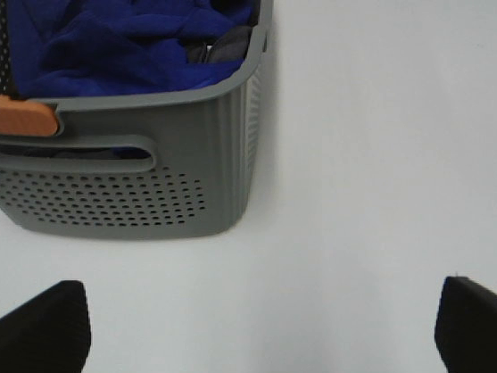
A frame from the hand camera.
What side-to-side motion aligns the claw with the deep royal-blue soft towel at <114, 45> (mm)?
Left 128 mm.
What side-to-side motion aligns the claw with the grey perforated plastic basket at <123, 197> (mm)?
Left 108 mm.
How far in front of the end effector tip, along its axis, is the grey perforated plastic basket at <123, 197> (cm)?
22.6 cm.
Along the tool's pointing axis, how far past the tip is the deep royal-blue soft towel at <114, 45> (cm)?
31.7 cm.
